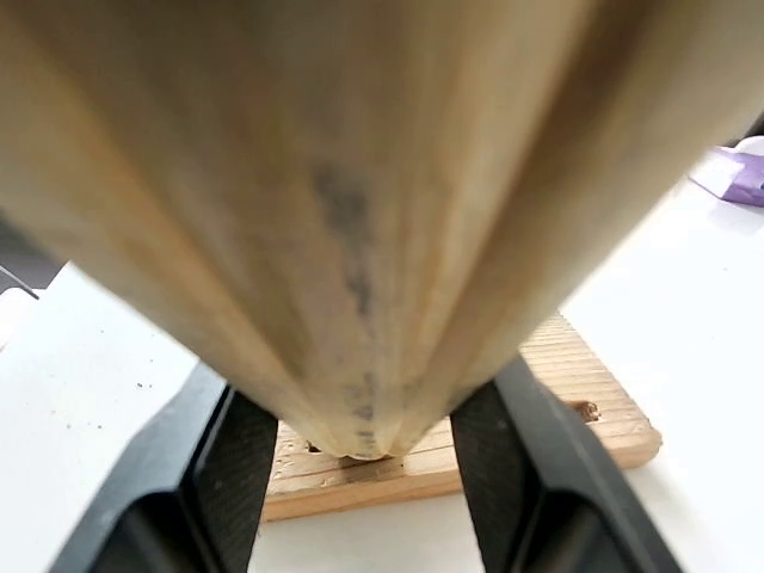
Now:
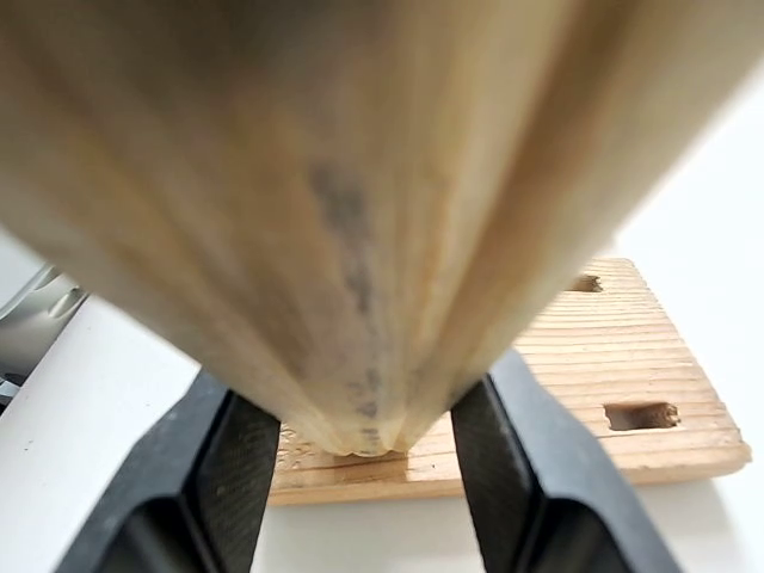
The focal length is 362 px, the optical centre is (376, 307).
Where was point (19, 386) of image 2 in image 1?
out of view
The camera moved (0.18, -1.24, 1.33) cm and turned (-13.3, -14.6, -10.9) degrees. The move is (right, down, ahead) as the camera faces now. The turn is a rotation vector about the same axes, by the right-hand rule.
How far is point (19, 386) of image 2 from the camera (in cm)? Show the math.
In image 1: out of view, so can't triangulate
Depth by eye: about 19.3 cm
